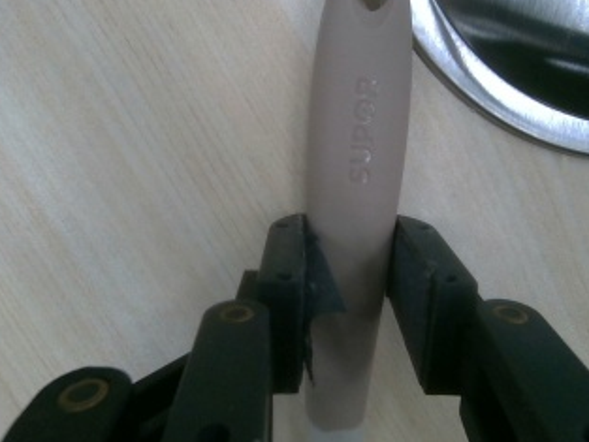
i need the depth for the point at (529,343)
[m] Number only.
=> 0.062
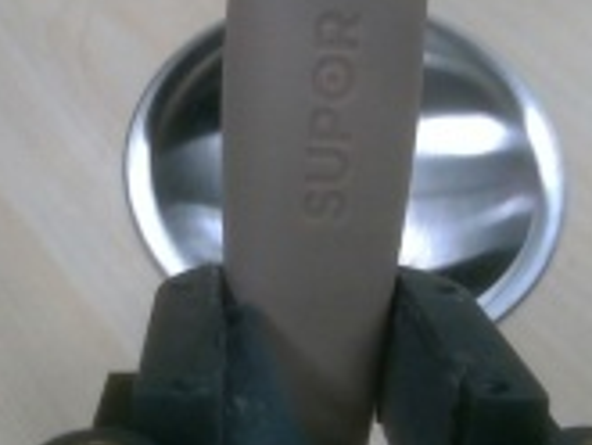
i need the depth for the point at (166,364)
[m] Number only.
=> 0.077
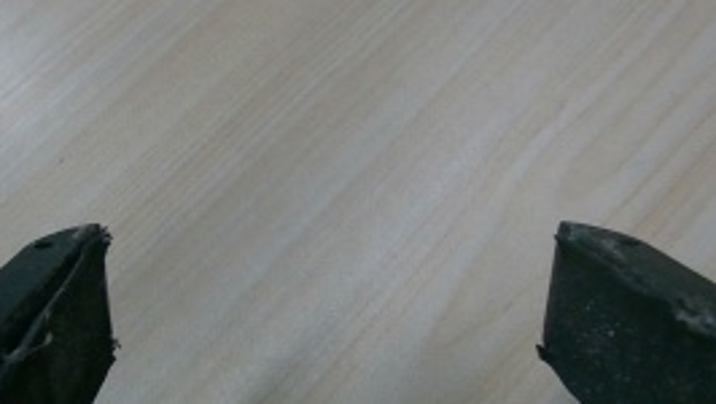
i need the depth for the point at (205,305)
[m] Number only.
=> 0.139
